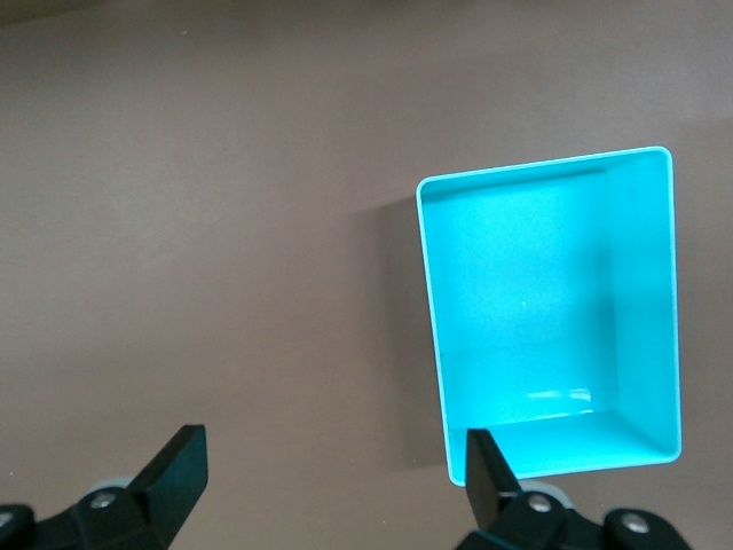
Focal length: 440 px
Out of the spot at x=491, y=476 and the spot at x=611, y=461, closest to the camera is the spot at x=491, y=476.
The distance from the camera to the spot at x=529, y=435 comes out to 52.9 cm.
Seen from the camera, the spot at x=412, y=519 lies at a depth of 58.3 cm.
